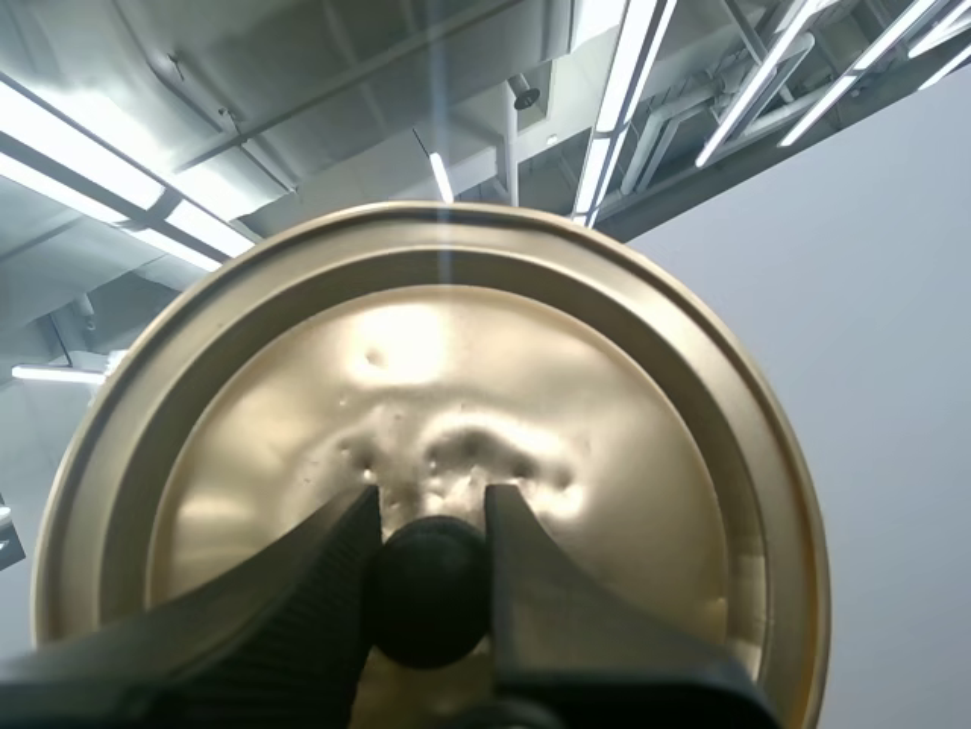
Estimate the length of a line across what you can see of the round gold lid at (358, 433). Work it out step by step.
Real size ~ 16.5 cm
Endpoints: (96, 404), (809, 485)
Size in pixels = sqrt((809 - 96)**2 + (485 - 404)**2) = 718 px
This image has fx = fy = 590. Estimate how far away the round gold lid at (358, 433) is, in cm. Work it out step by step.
Distance = focal length * real size / size in pixels = 590 * 16.5 / 718 = 13.6 cm
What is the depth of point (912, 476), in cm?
44.5
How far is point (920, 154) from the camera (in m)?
0.511
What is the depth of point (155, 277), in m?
3.180
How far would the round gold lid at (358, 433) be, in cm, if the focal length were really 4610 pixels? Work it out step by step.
Distance = focal length * real size / size in pixels = 4610 * 16.5 / 718 = 105.9 cm
